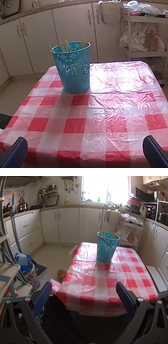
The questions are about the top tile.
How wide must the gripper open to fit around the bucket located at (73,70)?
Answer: Around 112mm
